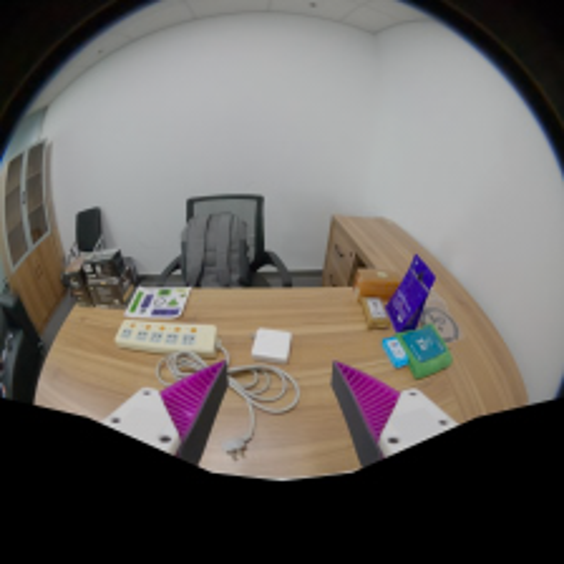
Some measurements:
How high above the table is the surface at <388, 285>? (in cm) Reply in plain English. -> Relative to the table, the height of the surface at <388, 285> is 6.4 cm.
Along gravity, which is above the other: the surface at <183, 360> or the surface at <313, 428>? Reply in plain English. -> The one that's higher is the surface at <183, 360>.
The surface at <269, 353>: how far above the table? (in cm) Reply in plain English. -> The surface at <269, 353> is 2.4 cm above the table.
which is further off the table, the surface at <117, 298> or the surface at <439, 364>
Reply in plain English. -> Of the surface at <117, 298> and the surface at <439, 364>, the surface at <117, 298> is higher.
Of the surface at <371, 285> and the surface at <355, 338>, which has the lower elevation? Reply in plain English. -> Of the surface at <371, 285> and the surface at <355, 338>, the surface at <355, 338> is lower.
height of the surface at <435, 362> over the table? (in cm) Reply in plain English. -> Relative to the table, the height of the surface at <435, 362> is 2.4 cm.
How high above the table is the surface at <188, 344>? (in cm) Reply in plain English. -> The surface at <188, 344> is 3.2 cm above the table.
